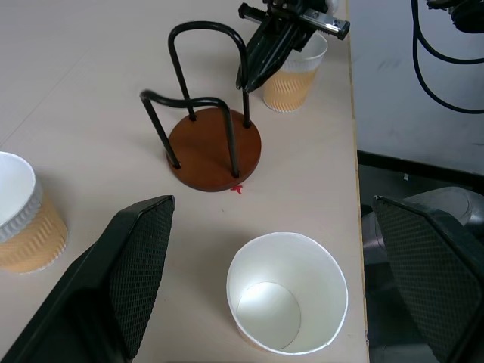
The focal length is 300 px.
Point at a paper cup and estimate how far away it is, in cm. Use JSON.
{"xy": [286, 90], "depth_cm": 35.8}
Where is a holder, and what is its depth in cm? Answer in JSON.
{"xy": [207, 165], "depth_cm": 31.9}
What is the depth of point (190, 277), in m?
0.26
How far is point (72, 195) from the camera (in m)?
0.30
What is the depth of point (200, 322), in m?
0.24
